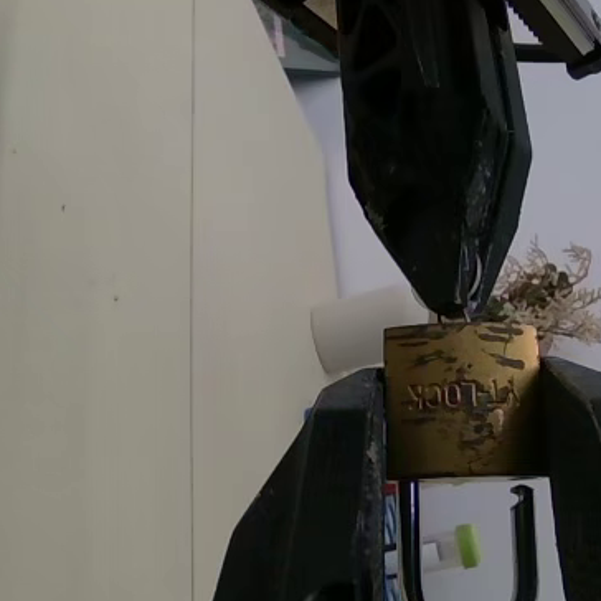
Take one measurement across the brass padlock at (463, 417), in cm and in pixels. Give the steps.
True span ≈ 2.2 cm
Edge pixels: (460, 322), (465, 476)
Span in the image = √((465 - 460)² + (476 - 322)²) = 154 px
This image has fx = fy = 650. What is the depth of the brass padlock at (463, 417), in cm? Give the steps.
Distance = focal length × true span / span in the image = 650 × 2.2 / 154 = 9.3 cm
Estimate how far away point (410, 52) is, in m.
0.100
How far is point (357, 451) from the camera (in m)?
0.075
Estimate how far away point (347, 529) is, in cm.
6.5
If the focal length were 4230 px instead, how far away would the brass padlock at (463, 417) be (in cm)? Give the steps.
Distance = focal length × true span / span in the image = 4230 × 2.2 / 154 = 60.4 cm
